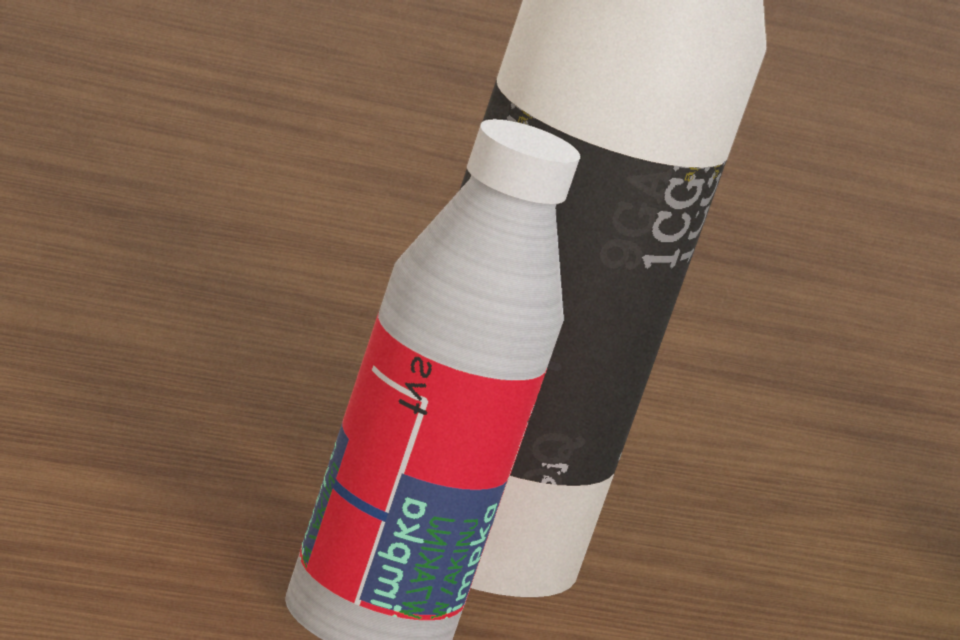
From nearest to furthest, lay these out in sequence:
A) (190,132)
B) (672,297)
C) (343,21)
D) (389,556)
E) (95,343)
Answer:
(389,556) < (672,297) < (95,343) < (190,132) < (343,21)

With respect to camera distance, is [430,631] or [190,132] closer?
[430,631]

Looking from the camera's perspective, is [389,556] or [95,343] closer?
[389,556]

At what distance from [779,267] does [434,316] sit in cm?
55.2

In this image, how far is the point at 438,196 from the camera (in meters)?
1.494

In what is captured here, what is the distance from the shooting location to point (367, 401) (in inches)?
40.91

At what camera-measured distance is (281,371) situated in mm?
1248

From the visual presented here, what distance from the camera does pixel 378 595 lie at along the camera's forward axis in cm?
104.6

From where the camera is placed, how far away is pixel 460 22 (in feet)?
5.808

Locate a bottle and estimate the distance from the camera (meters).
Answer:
[440,402], 1.026 meters

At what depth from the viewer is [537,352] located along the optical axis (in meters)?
1.031

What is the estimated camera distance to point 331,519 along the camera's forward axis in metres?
1.050

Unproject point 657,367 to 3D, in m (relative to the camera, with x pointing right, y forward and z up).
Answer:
(0.069, 1.379, -0.018)

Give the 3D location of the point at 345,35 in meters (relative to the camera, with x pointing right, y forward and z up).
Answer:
(-0.063, 1.681, 0.134)

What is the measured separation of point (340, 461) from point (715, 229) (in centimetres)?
55.3

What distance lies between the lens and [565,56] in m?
1.075

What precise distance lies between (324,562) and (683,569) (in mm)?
183

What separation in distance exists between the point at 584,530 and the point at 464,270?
149 millimetres
